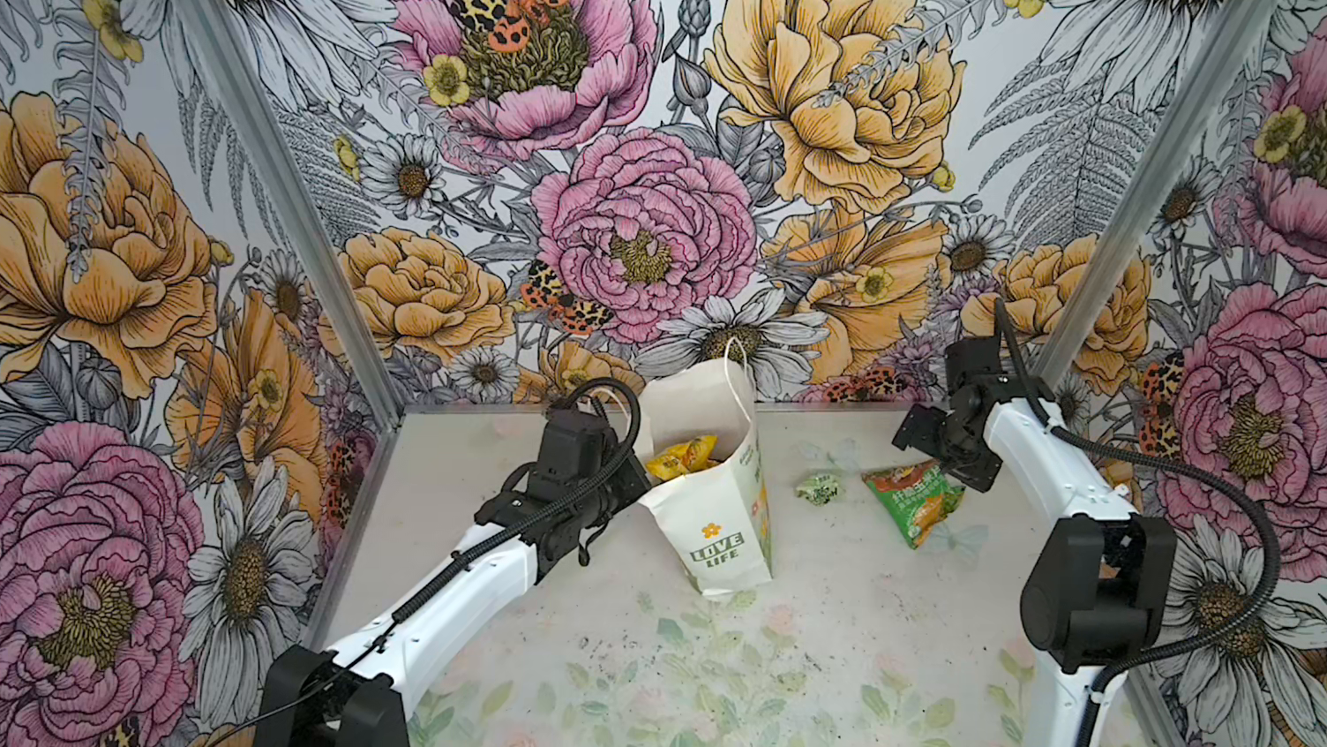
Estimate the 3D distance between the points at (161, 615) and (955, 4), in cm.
113.8
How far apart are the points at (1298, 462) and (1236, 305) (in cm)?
20.6
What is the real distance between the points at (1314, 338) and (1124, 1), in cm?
44.5
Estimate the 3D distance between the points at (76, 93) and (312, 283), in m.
0.402
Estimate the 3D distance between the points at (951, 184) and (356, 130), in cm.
82.1
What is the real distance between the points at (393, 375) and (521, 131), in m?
0.530
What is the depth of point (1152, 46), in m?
0.824
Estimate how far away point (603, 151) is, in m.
0.920
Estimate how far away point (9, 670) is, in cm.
56.3
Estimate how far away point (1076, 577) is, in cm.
55.3
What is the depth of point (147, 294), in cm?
70.8
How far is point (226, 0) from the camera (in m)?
0.778
